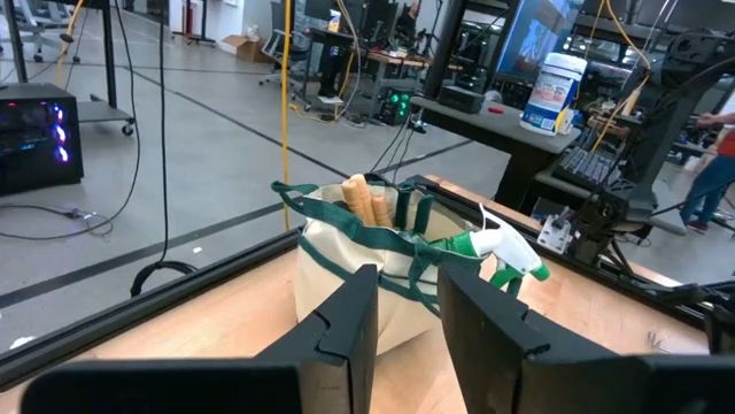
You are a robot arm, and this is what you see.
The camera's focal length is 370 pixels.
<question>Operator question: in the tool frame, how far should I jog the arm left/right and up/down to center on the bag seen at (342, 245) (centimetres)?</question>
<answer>3.5 centimetres to the left / 8.4 centimetres down</answer>
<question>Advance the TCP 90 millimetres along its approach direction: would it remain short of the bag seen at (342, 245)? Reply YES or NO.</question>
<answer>YES</answer>
